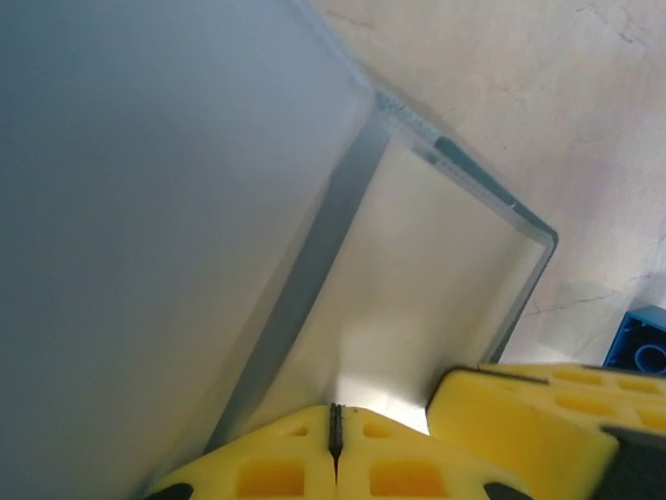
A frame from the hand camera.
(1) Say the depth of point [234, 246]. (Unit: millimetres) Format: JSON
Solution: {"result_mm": 70}
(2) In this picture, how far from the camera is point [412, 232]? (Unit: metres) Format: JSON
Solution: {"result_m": 0.095}
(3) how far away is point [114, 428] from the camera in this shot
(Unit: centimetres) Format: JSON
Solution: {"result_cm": 6.4}
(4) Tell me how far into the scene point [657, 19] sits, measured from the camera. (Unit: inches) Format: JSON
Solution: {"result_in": 5.0}
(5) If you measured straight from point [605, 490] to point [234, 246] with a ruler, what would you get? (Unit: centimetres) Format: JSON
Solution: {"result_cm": 6.8}
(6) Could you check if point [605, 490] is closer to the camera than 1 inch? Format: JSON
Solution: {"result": false}
